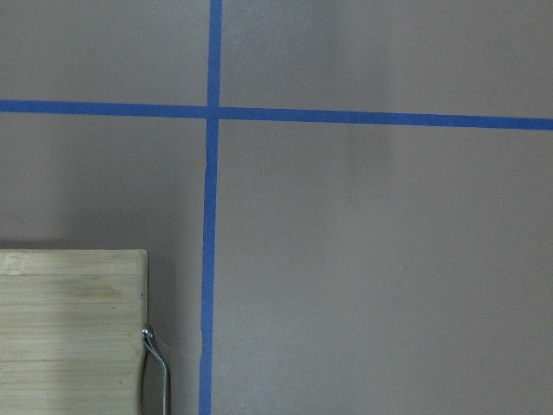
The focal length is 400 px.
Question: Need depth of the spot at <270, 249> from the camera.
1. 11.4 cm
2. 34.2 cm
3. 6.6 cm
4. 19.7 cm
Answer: 2. 34.2 cm

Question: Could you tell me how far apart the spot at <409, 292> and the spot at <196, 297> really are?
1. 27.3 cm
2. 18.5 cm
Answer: 2. 18.5 cm

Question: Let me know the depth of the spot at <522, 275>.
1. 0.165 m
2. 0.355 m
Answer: 2. 0.355 m

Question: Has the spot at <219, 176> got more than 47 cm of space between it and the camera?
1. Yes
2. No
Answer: 2. No

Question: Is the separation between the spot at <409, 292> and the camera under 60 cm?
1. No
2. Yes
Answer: 2. Yes

